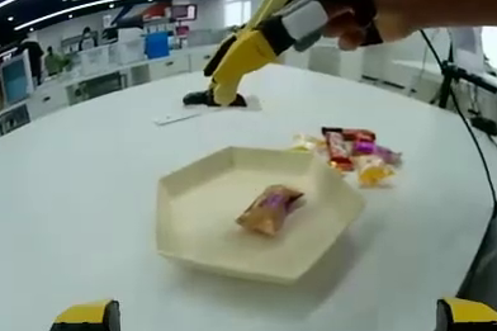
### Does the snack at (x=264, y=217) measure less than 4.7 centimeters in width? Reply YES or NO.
YES.

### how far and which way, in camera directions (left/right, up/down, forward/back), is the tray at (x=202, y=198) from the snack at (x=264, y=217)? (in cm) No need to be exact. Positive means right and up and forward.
[-7, 2, 5]

